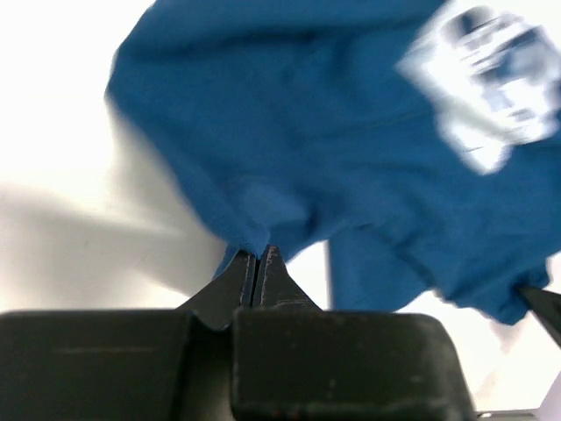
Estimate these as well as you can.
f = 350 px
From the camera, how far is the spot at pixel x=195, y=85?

about 20.6 cm

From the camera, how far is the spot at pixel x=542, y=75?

about 32.6 cm

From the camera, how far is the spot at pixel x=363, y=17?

about 21.3 cm

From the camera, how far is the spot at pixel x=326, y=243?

about 28.5 cm

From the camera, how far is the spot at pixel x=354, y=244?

about 29.7 cm

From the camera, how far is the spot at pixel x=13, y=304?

about 19.4 cm

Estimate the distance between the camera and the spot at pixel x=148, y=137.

about 20.1 cm

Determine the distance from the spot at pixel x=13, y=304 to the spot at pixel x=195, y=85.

about 16.5 cm

